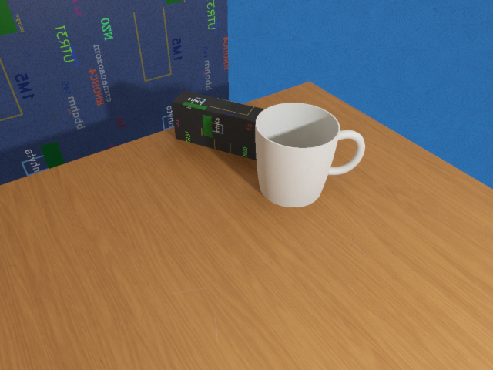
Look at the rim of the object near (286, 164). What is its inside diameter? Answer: 92mm
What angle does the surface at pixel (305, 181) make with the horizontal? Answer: 85°
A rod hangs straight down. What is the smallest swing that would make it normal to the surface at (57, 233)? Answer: 0°
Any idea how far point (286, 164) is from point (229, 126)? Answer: 132mm
